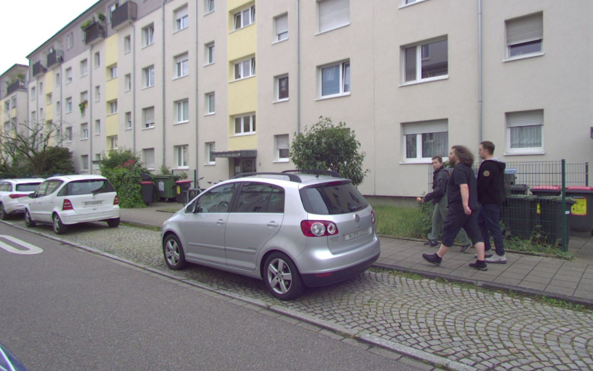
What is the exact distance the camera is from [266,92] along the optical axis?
59.7ft

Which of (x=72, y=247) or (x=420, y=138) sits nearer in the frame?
(x=72, y=247)

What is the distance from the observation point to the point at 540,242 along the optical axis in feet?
21.8

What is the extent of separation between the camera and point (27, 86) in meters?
51.5

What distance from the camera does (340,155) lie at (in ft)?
39.1

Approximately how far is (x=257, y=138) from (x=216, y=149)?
3.36 meters

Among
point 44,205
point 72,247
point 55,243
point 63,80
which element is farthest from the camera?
point 63,80

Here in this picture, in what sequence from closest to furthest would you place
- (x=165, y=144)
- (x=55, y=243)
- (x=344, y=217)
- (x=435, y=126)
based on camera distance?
(x=344, y=217) → (x=55, y=243) → (x=435, y=126) → (x=165, y=144)

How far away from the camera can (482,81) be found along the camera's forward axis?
11482 mm

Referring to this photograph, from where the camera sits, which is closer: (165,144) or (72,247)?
(72,247)

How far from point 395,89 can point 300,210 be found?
10.1m

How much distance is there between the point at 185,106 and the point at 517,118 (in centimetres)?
1867

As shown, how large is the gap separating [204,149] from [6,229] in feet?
35.3

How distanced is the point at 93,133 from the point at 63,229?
2507cm

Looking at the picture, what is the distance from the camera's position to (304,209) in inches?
186

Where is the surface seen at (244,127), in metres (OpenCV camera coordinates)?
(-2.70, -2.93, 20.01)

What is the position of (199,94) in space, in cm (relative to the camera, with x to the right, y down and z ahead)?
(-554, -508, 2203)

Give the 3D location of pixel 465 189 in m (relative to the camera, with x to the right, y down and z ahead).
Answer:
(2.46, 0.06, 5.47)

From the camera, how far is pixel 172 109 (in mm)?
24098

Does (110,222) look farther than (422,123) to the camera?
No

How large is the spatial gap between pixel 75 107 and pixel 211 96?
20667 millimetres

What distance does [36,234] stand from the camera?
11183 mm

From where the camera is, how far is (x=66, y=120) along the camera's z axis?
37314mm
